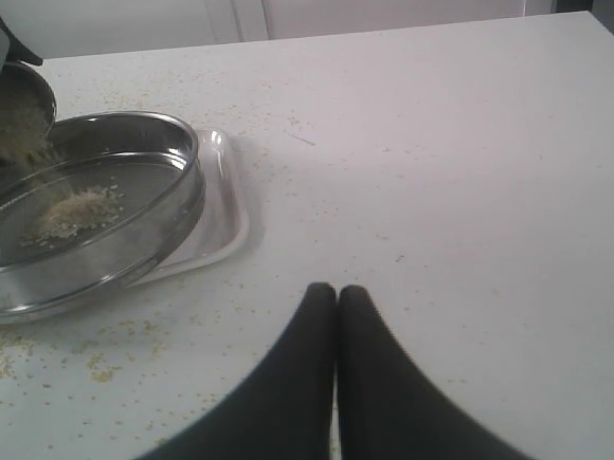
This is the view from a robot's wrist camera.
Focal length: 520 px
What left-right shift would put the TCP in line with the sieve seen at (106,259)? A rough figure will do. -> 14cm to the left.
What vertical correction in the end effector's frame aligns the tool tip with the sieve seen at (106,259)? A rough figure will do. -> 8cm down.
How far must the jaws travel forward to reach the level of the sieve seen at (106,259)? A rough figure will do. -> 19cm.
